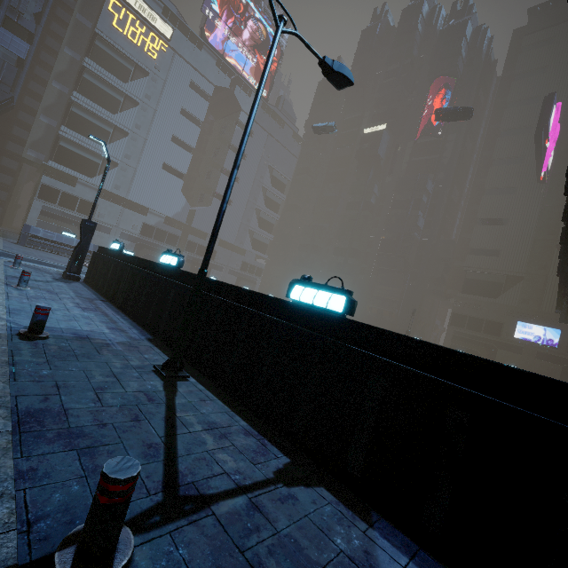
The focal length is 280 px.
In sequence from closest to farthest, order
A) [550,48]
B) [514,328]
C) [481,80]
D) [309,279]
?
[309,279], [514,328], [550,48], [481,80]

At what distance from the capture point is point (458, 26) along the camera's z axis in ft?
203

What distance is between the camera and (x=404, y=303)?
59.7m

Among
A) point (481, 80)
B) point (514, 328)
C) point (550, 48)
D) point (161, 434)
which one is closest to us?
point (161, 434)

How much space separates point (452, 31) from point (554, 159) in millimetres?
37873

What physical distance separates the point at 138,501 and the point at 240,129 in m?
76.5

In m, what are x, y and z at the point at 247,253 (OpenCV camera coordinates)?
(-9.75, -8.11, 75.19)

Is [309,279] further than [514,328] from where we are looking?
No

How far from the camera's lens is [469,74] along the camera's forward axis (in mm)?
62469

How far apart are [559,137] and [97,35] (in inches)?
3160

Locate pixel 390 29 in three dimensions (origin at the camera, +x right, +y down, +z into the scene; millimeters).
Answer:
(30007, -71345, 79688)

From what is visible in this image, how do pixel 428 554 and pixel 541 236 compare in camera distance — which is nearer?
pixel 428 554

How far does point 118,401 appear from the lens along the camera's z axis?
12.9 feet

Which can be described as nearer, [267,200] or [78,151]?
[78,151]

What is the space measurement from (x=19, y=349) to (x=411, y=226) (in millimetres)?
64107

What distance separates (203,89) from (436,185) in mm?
53718

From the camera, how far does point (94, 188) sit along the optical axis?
4975 centimetres

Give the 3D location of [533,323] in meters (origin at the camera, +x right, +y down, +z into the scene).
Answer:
(40.00, 6.32, 45.47)

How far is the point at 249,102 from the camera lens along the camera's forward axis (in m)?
68.2

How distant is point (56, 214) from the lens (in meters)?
46.8

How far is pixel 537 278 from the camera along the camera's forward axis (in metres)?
46.6

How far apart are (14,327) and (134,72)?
211 feet

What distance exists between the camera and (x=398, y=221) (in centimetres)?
6122
